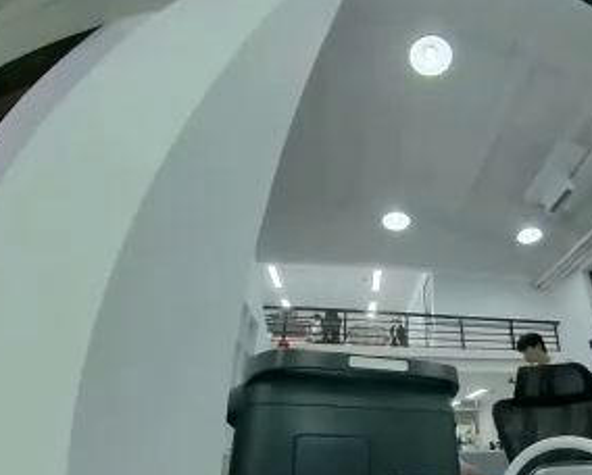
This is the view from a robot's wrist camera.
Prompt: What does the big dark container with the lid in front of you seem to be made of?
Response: Probably plastic

Prompt: Is the spot at pixel (x=438, y=78) or the spot at pixel (x=363, y=257) the nearer one?
Response: The spot at pixel (x=438, y=78).

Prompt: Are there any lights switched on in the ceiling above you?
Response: Yes, several are on

Prompt: Tell me if the spot at (x=342, y=434) is nearer to the camera than 0.7m.
Response: Yes.

Prompt: The spot at pixel (x=545, y=119) vs the spot at pixel (x=253, y=190): how much deeper into the scene is the first?
Response: Approximately 3.02m.

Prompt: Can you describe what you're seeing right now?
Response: I see a large dark lidded bin in a bright indoor space, with a person near a black mesh chair on the right, a railed upper level behind, and a pale curved surface filling the left side.

Prompt: am i right that the spot at pixel (x=280, y=244) is further from camera than the spot at pixel (x=278, y=455)
Response: Yes.

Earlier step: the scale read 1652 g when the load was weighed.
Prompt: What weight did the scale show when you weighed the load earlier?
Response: 1652 g

